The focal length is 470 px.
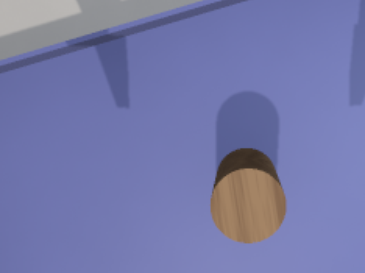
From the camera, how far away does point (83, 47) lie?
9.30 inches

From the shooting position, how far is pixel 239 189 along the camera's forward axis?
0.622 ft

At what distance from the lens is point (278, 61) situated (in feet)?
0.754

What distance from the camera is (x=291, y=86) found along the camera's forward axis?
23.1 centimetres
